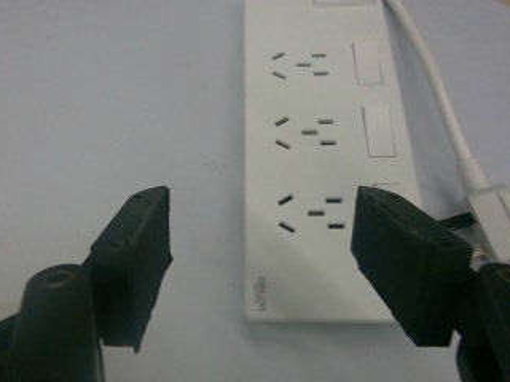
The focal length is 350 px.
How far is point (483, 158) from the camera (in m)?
0.195
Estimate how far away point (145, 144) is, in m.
0.213
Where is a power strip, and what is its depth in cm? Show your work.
Position in the image: (329, 139)
Edge pixels: (246, 161), (411, 161)
Size in the image = 411 − 246 = 165 px
Actual size ≈ 8.2 cm
Distance = focal length × actual size ÷ size in the image = 350 × 8.2 ÷ 165 = 17.4 cm
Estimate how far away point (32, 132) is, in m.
0.224
